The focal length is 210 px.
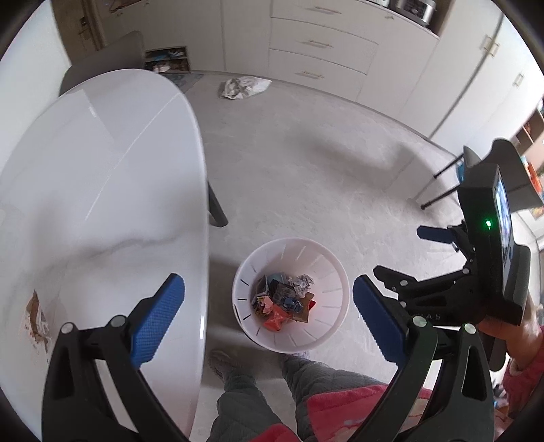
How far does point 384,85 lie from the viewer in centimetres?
120.1

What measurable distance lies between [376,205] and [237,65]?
1606mm

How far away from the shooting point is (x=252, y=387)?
0.571 metres

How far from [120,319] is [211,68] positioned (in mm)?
2138

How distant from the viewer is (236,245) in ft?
3.238

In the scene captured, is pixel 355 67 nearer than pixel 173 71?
Yes

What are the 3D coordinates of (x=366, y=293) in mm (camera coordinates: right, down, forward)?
(49, 36, 92)

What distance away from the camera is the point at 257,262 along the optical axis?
1.651 feet

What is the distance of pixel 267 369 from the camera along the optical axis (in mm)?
766

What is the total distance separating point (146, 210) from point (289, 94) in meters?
1.645

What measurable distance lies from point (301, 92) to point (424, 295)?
1.777 metres

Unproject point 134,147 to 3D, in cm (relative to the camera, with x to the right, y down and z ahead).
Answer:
(-21.3, -11.8, 27.0)

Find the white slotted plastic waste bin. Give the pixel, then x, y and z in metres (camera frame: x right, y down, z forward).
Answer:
(335, 272), at (0.155, 0.119, 0.462)

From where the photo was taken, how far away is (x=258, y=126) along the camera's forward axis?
1.300 meters

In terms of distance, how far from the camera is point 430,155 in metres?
1.375

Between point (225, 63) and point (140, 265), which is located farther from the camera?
point (225, 63)

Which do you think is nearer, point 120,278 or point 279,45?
point 120,278

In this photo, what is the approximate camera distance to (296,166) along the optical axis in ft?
3.890
